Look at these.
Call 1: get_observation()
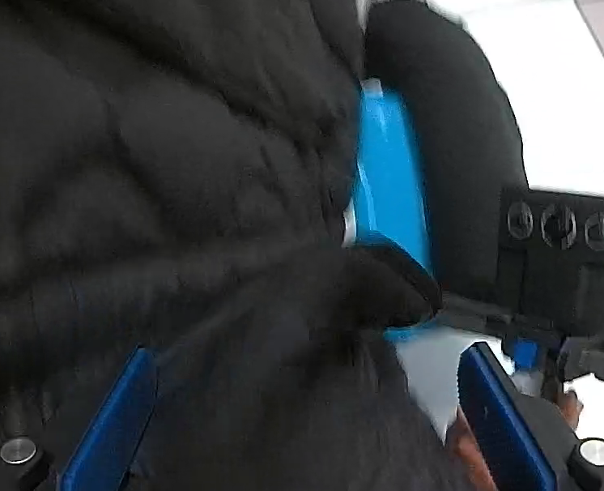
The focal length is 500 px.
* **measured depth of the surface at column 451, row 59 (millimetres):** 531
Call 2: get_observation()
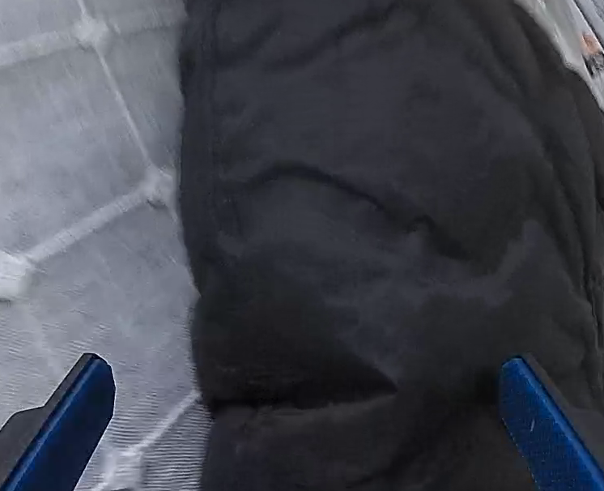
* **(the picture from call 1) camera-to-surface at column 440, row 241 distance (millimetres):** 499
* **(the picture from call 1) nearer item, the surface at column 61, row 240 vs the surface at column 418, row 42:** surface at column 61, row 240
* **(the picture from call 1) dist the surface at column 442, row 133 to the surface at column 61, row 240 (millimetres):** 446
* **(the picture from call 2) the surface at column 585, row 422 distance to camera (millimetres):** 81
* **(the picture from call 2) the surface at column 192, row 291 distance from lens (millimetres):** 170
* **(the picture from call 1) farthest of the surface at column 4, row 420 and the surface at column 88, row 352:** surface at column 88, row 352
